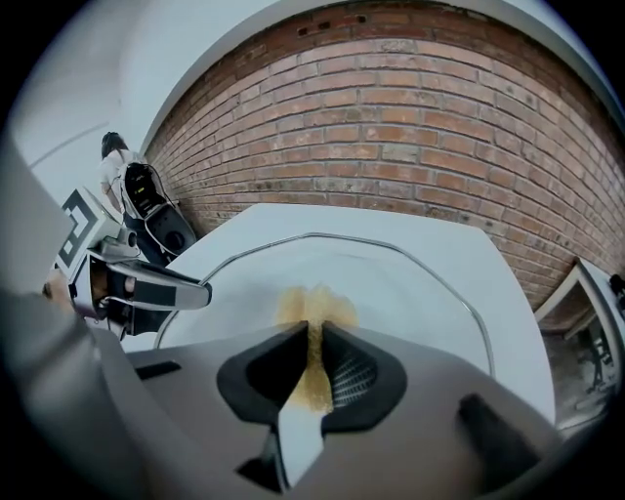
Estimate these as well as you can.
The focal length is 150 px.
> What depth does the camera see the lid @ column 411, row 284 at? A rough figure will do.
208mm
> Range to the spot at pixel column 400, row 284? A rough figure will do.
211mm
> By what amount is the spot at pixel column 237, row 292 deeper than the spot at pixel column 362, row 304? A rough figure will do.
35mm
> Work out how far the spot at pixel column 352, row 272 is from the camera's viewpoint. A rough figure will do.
244mm
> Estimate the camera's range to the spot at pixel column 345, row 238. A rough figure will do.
323mm
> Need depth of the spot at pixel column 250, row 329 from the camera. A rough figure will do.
181mm
